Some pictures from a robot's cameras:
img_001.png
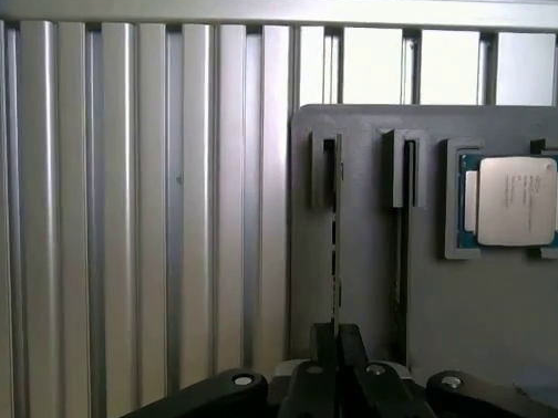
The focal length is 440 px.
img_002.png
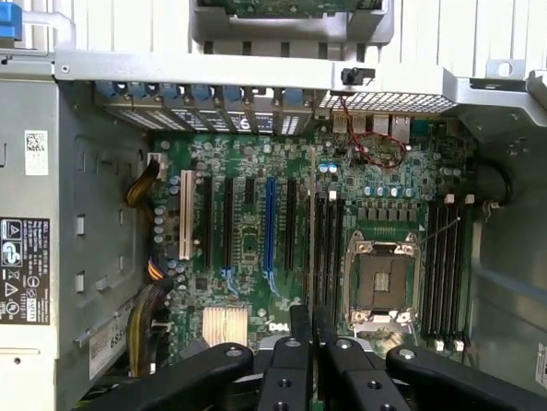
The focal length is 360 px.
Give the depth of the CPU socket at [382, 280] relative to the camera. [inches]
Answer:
~14.3 inches
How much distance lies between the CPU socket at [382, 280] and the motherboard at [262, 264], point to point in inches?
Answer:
~4.8 inches
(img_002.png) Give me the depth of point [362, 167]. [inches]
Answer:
~14.2 inches
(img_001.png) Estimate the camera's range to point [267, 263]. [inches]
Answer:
~8.8 inches
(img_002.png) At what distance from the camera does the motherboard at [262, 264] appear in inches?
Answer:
~14.2 inches
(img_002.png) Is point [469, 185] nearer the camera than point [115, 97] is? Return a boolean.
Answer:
false
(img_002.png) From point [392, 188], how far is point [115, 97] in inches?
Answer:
~10.2 inches
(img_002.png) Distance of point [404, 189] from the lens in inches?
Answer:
~14.1 inches
